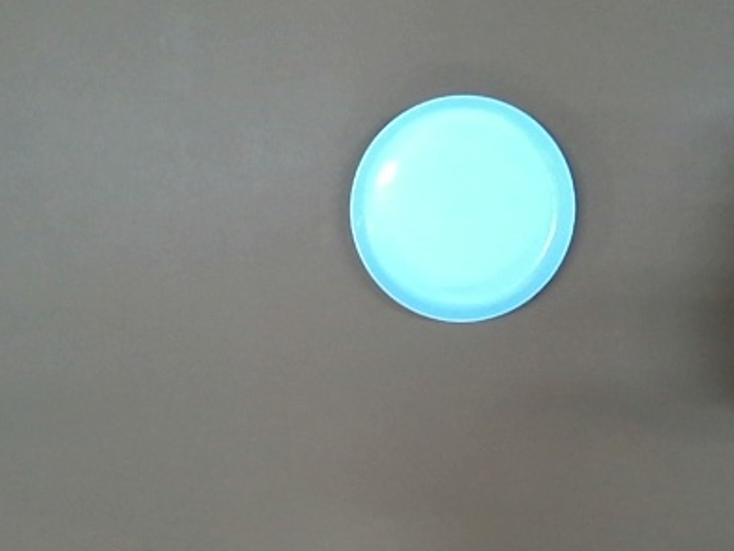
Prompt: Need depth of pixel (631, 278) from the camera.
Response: approximately 60.7cm

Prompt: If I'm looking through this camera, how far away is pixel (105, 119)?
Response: approximately 64.8cm

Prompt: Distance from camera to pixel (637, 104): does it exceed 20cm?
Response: yes

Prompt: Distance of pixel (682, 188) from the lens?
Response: approximately 59.5cm

